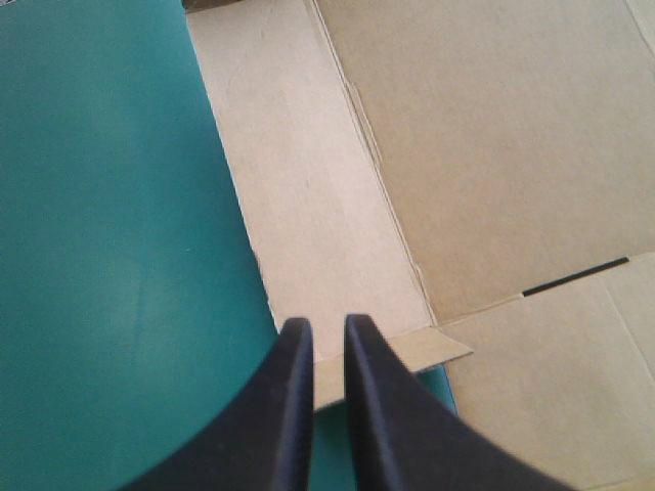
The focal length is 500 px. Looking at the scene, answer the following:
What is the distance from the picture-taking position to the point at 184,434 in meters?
0.300

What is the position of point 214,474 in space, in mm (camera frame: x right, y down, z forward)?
(-13, 31, 61)

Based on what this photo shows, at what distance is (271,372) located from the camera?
0.295 ft

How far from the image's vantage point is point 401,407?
0.078 m

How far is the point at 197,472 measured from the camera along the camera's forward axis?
0.062 meters

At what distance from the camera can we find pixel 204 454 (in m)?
0.066

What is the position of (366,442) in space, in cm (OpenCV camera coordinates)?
(0.7, 3.4, 7.7)

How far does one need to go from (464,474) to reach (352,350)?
40 mm

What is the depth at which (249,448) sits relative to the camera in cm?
6.8

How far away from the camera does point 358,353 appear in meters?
0.096

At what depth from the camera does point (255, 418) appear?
7.6 centimetres

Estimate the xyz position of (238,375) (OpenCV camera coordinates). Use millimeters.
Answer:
(-52, 96, 313)

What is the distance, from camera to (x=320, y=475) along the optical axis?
267mm
